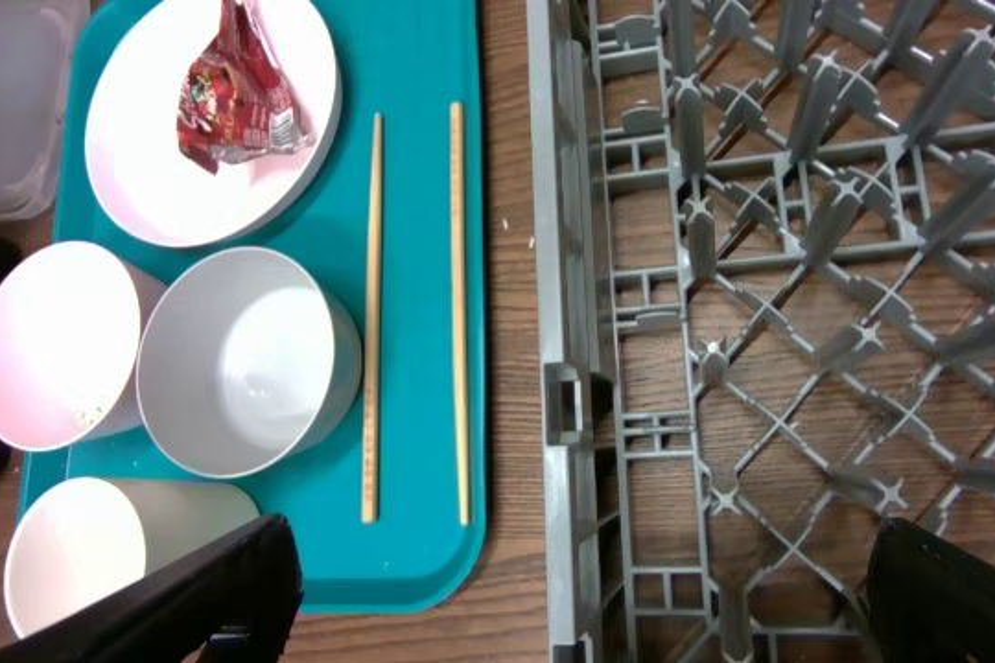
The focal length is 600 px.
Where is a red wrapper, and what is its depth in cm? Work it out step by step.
Location: (240, 118)
Edges: (179, 113), (278, 67)
Size in the image = √((278 − 179)² + (113 − 67)²) = 109 px
Actual size ≈ 6.8 cm
Depth = focal length × actual size ÷ size in the image = 600 × 6.8 ÷ 109 = 37.4 cm
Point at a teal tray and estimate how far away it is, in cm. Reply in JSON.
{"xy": [384, 569], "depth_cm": 31.8}
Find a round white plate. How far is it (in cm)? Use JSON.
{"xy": [177, 205], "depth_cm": 38.5}
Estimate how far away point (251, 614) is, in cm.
8.3
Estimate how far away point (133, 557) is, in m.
0.255
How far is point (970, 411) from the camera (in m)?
0.265
